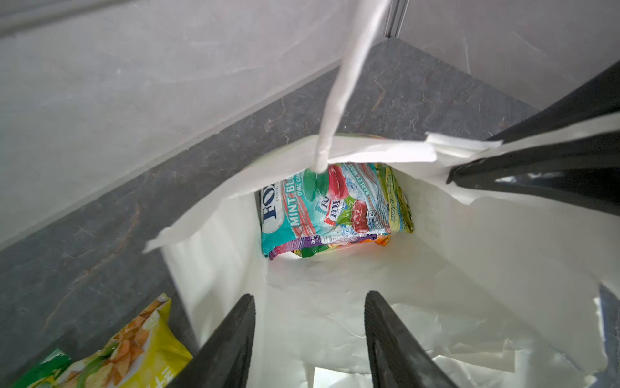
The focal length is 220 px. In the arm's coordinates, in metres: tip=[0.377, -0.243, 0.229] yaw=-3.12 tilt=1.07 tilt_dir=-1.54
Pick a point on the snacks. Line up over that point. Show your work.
Snacks: pixel (338, 218)
Where the gripper would land: (312, 332)
Error right in the image ≈ 0.033 m
Error up in the image ≈ 0.095 m
Image right, in the arm's axes = (cos(yaw), sin(yaw)) = (cos(-3.12), sin(-3.12)) = (-1.000, -0.022)
Image up, in the arm's axes = (-sin(yaw), cos(yaw)) = (0.022, -1.000)
Move = error right * image right + error up * image up = 0.033 * (-1.000, -0.022) + 0.095 * (0.022, -1.000) = (-0.031, -0.096) m
Goal = tip + move = (0.377, -0.243) + (-0.031, -0.096) = (0.346, -0.339) m
Distance to move = sqrt((-0.031)^2 + (-0.096)^2) = 0.101 m
Lined up before the move (within 0.02 m)? 0.101 >= 0.02, so no
